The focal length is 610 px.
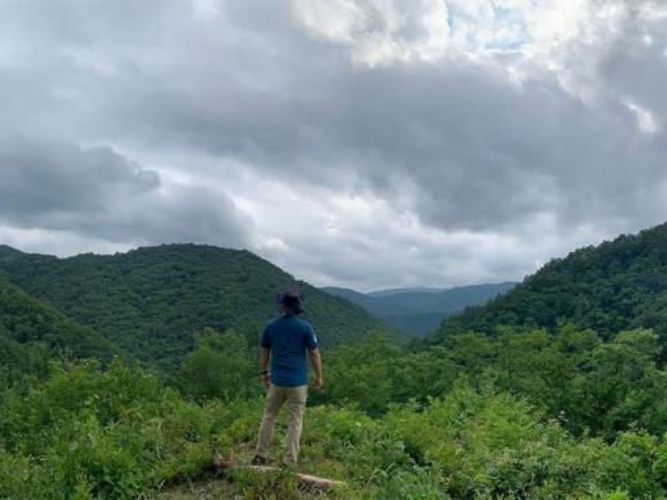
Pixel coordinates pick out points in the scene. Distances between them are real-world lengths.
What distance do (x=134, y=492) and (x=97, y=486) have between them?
349 mm

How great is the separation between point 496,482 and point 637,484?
1399mm

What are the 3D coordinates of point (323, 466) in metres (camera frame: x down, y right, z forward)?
(2.45, -0.11, 6.95)

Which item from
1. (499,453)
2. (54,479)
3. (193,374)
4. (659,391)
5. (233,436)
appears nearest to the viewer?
(54,479)

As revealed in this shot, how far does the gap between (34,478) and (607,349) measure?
19.3 metres

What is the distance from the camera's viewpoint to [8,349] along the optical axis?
72.1 meters

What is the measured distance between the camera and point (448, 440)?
7965mm

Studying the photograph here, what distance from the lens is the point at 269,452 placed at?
7.47m

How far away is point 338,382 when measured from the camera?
34.8 meters

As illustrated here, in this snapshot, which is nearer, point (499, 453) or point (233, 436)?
point (499, 453)

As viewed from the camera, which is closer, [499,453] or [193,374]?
[499,453]

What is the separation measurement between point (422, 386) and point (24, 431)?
26.5 m

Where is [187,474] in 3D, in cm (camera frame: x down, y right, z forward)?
(244, -158, 674)

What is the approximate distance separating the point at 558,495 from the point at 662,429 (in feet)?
41.1

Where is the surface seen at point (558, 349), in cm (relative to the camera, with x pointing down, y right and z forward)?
(511, 1151, 3089)

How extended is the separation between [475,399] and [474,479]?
19.8 ft

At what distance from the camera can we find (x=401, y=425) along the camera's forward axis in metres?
7.93

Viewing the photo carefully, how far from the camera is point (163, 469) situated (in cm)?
672

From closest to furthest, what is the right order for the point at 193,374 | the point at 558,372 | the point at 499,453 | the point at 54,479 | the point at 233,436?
the point at 54,479
the point at 499,453
the point at 233,436
the point at 558,372
the point at 193,374

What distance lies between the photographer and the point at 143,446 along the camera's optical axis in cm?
730

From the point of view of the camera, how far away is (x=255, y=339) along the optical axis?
194 feet

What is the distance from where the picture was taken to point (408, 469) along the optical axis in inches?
261

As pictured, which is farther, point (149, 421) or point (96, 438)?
point (149, 421)
